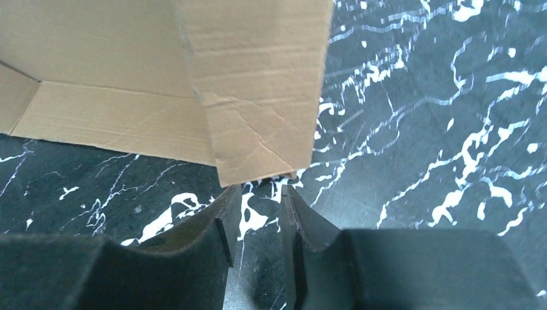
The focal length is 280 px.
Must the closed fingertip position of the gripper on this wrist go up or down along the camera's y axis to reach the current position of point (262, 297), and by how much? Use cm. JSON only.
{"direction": "down", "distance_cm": 7.5}

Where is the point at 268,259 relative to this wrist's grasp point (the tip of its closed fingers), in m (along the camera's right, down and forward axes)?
(0.004, 0.053, 0.045)

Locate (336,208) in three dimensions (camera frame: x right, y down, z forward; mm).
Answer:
(45, 37, 204)

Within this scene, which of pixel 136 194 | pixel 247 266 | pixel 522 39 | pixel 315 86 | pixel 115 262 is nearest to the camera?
pixel 115 262

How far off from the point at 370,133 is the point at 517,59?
14.9 cm

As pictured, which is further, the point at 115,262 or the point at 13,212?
the point at 13,212

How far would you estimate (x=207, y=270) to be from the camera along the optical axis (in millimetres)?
81

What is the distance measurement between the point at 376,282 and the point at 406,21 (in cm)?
29.4

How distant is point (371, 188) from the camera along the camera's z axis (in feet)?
0.679

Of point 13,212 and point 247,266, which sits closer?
point 247,266

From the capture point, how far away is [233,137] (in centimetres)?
15.0

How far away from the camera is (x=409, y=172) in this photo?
0.210 meters

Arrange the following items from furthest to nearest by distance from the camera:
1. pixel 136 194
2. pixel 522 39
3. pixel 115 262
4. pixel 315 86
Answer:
pixel 522 39, pixel 136 194, pixel 315 86, pixel 115 262

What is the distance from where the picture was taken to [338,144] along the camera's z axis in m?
0.221

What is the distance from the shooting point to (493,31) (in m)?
0.251

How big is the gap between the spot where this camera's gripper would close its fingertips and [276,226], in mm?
62

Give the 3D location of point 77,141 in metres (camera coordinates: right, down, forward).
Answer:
(-0.170, -0.014, 0.238)

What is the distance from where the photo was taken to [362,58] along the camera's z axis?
250mm

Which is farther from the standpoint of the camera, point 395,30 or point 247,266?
point 395,30

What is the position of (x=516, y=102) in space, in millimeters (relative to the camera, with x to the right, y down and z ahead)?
(197, -45, 224)

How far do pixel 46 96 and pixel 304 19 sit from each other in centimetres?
26.5

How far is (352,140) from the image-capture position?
222 millimetres

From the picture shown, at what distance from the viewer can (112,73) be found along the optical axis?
0.235 metres

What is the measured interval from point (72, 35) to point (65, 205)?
12.9cm

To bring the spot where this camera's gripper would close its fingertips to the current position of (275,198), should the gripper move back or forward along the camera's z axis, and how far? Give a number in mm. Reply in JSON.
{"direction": "forward", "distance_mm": 60}

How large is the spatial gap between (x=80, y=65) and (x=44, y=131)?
2.69 inches
